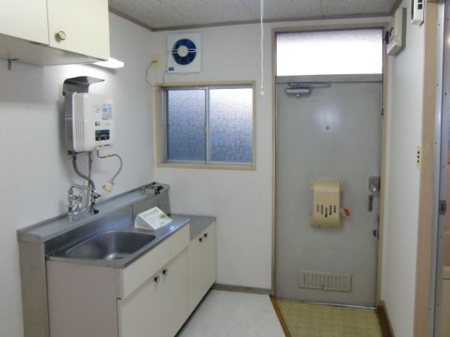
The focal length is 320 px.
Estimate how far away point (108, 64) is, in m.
2.461
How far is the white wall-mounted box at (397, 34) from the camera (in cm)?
215.2
